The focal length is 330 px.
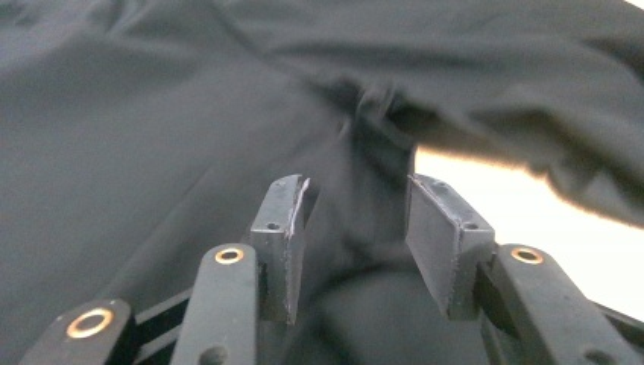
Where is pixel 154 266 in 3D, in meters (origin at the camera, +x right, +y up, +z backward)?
(-0.084, -0.042, -0.163)

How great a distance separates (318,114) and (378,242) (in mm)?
95

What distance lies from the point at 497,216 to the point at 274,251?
15.7 cm

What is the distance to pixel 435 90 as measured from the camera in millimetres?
233

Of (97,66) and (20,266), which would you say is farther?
(97,66)

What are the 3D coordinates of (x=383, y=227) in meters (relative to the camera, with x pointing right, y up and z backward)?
(0.033, -0.024, -0.176)

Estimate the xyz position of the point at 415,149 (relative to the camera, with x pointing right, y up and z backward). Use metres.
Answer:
(0.058, 0.020, -0.204)

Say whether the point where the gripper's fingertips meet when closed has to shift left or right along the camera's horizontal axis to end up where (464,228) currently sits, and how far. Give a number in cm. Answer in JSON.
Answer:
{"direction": "right", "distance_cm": 2.2}

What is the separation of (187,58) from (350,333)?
0.213m

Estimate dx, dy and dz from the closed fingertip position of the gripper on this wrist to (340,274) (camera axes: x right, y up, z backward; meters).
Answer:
(0.000, -0.038, -0.049)

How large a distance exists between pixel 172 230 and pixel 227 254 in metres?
0.121

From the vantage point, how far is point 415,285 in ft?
0.533

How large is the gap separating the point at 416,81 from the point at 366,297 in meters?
0.159

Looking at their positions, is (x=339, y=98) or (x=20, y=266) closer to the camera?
(x=20, y=266)

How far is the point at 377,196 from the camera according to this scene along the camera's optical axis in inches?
7.34

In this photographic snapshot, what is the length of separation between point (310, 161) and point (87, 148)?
5.44 inches

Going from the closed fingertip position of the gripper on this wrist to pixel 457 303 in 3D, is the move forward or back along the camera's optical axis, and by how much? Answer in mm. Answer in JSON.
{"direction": "back", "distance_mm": 36}

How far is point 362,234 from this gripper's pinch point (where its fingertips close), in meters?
0.062

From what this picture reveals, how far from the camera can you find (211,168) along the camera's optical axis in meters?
0.196

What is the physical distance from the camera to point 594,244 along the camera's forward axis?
0.585 feet

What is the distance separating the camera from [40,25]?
0.859ft

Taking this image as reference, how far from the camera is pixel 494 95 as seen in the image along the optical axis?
23.1 centimetres

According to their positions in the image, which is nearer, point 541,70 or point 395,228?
point 395,228

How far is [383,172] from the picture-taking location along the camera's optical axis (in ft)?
0.640

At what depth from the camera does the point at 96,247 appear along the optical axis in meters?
0.168
